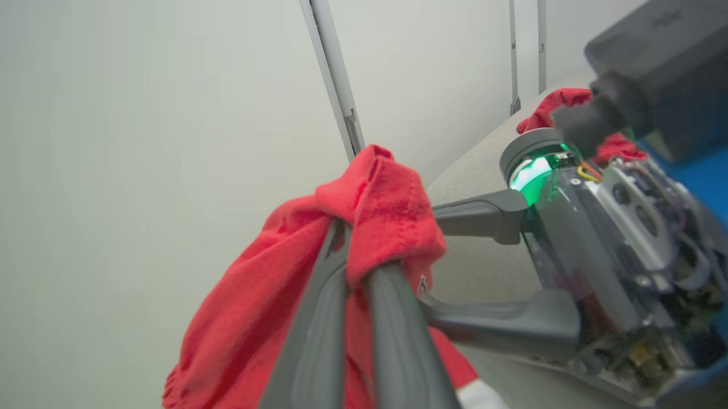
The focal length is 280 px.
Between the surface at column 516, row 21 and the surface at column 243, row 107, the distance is 136.2 cm.
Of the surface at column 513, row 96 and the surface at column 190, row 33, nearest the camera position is the surface at column 190, row 33.
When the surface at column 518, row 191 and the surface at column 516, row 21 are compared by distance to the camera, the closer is the surface at column 518, row 191.
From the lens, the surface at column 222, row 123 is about 51.7 cm away.
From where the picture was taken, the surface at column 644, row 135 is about 6.9 cm away.
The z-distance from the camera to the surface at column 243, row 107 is 53.8 cm.
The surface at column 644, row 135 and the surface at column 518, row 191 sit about 7.8 cm from each other.
